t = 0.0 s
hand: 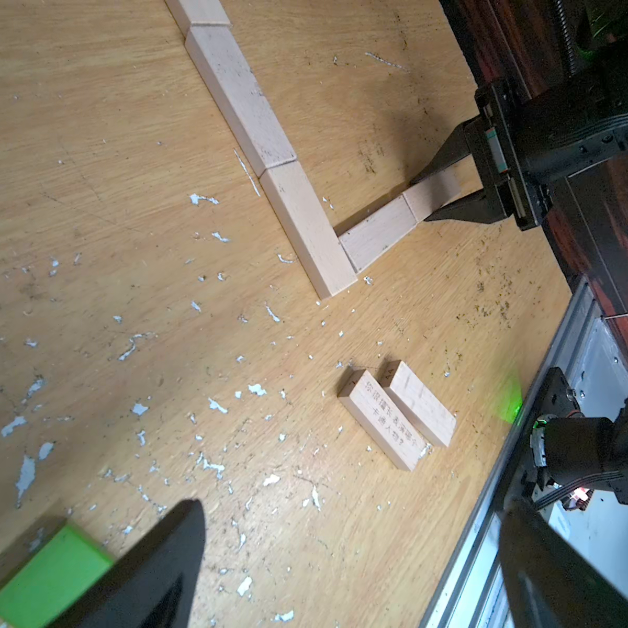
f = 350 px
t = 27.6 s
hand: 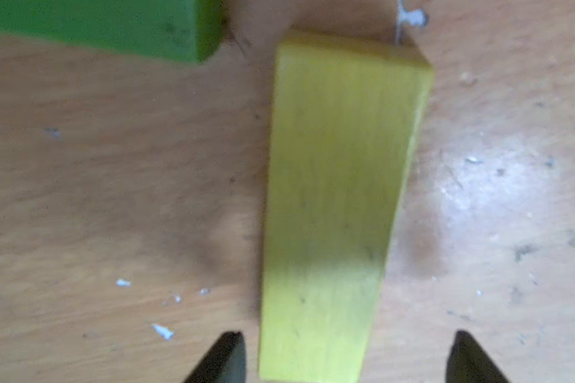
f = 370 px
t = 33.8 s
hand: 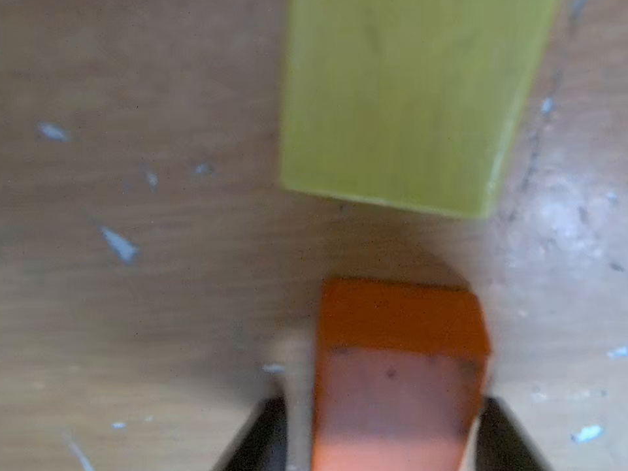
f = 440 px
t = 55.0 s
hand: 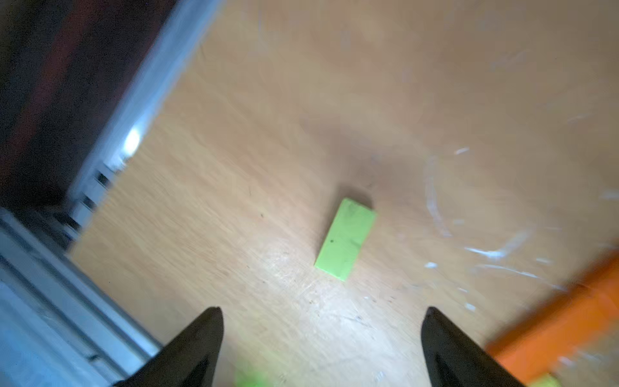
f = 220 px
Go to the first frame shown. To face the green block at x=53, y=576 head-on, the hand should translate 4.4 inches to the left and 2.2 inches down.
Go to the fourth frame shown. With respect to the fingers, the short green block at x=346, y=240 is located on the right.
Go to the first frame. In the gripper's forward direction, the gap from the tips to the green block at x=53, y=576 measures 0.6 inches.
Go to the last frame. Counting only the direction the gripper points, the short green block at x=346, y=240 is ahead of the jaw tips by 3.1 inches.
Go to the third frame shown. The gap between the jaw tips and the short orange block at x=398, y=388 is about 1.1 inches.
